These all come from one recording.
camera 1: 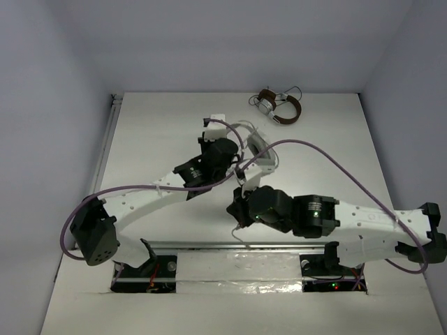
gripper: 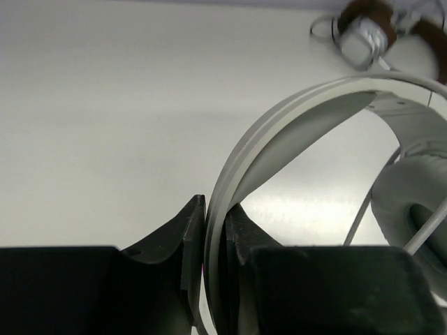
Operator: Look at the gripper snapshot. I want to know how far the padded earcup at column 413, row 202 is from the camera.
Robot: 0.161 metres
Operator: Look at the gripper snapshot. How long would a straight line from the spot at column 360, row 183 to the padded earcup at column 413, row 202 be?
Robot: 0.231 metres
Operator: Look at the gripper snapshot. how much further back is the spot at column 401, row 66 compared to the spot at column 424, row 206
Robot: 0.292 metres
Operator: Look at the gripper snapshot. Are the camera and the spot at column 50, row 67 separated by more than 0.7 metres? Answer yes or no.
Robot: no
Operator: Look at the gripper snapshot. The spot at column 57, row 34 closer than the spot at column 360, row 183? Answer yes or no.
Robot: no
